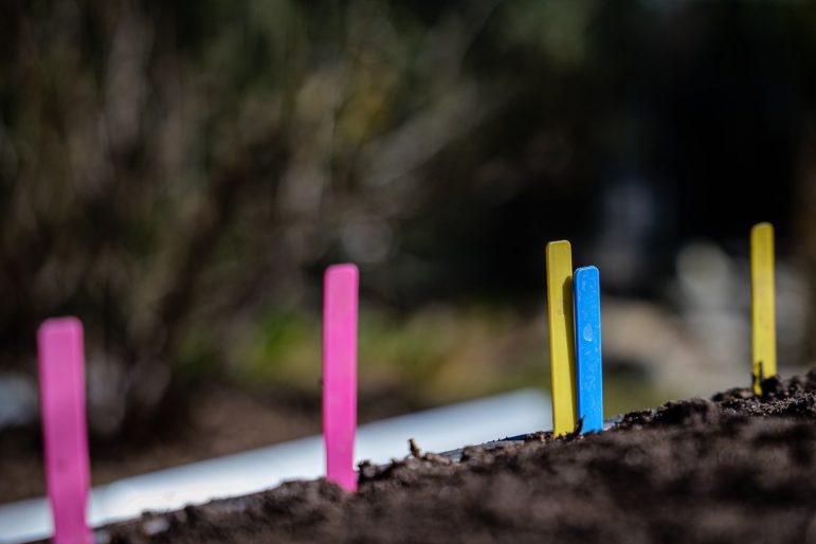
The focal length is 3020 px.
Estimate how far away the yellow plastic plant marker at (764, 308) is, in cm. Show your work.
Edges: (758, 224), (760, 393)
Physical size across the line of sight ≈ 8.0 cm
Size in the image = √((760 - 758)² + (393 - 224)²) = 169 px
Depth = focal length · physical size / size in the image = 3020 · 8.0 / 169 = 143.0 cm
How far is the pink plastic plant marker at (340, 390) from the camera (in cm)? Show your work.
Edges: (343, 263), (340, 486)
Physical size across the line of sight ≈ 9.7 cm
Size in the image = √((343 - 340)² + (486 - 263)²) = 223 px
Depth = focal length · physical size / size in the image = 3020 · 9.7 / 223 = 131.4 cm
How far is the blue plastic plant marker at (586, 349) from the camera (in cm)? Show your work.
Edges: (585, 266), (590, 432)
Physical size across the line of sight ≈ 7.4 cm
Size in the image = √((590 - 585)² + (432 - 266)²) = 166 px
Depth = focal length · physical size / size in the image = 3020 · 7.4 / 166 = 134.6 cm
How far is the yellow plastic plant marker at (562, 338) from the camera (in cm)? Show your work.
Edges: (559, 241), (564, 435)
Physical size across the line of sight ≈ 8.7 cm
Size in the image = √((564 - 559)² + (435 - 241)²) = 194 px
Depth = focal length · physical size / size in the image = 3020 · 8.7 / 194 = 135.4 cm
